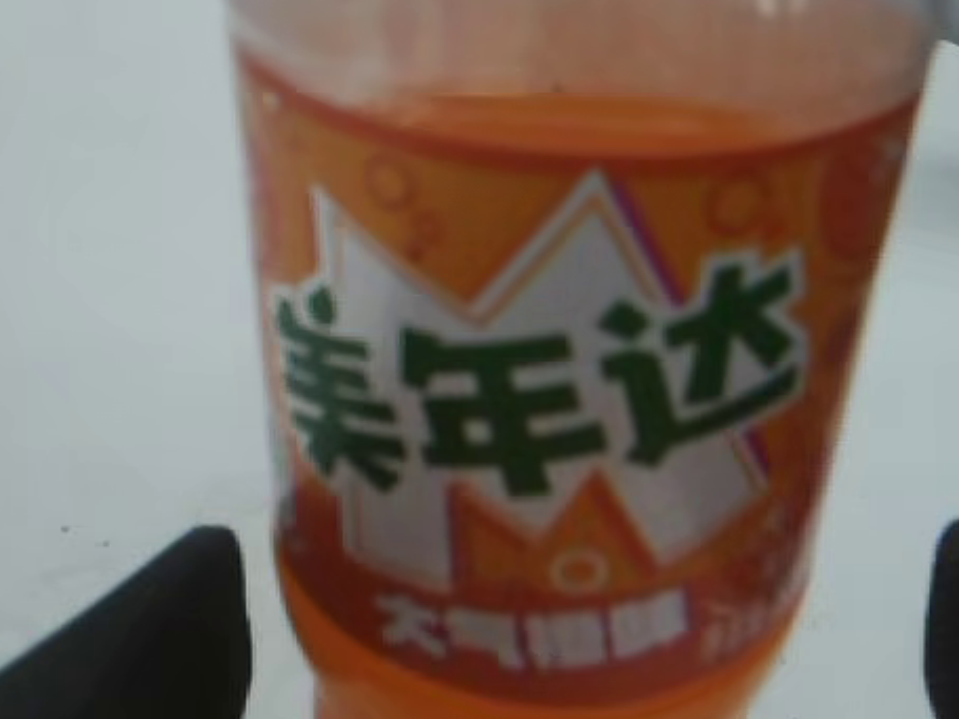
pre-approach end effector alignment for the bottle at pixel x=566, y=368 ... 0 cm to the left and 4 cm up.
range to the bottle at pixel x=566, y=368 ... 7 cm.
